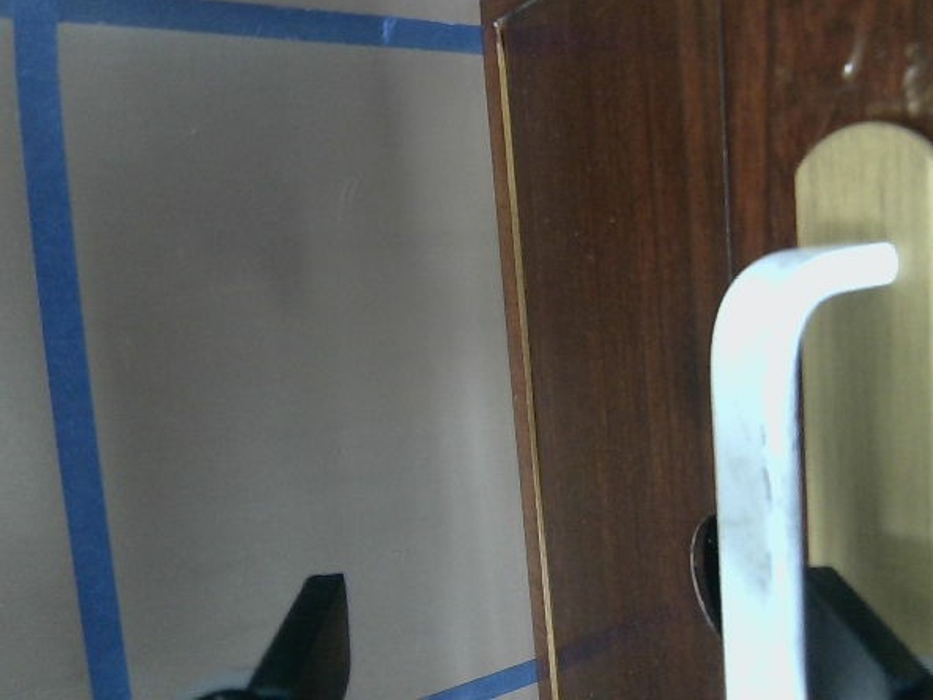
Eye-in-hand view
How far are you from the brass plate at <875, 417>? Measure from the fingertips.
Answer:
2.9 inches
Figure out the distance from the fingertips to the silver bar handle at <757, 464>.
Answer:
2.3 inches
